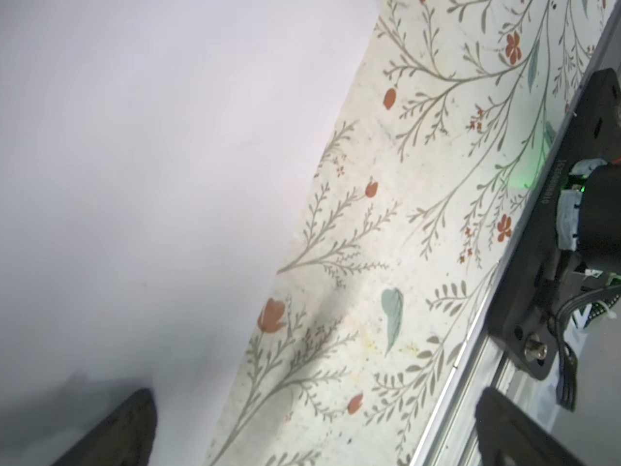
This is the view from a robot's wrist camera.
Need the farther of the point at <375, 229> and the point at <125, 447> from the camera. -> the point at <375, 229>
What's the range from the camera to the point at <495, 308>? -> around 185 millimeters
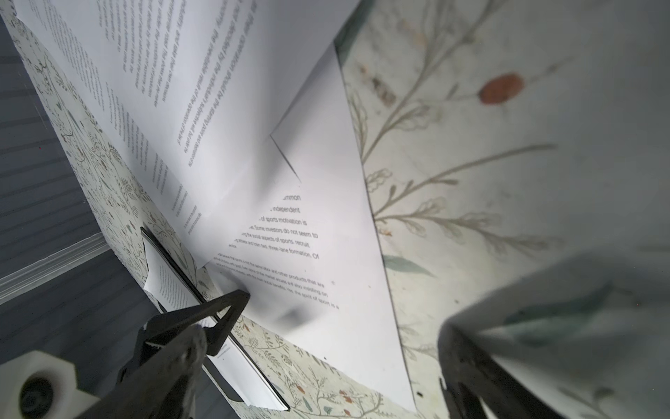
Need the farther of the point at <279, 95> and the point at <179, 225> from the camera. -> the point at <179, 225>
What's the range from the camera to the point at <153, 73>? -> around 139 millimeters
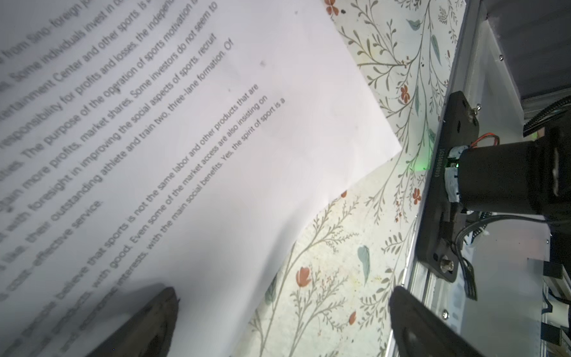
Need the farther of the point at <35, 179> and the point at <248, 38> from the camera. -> the point at <248, 38>
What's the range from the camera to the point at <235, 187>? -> around 115 millimeters
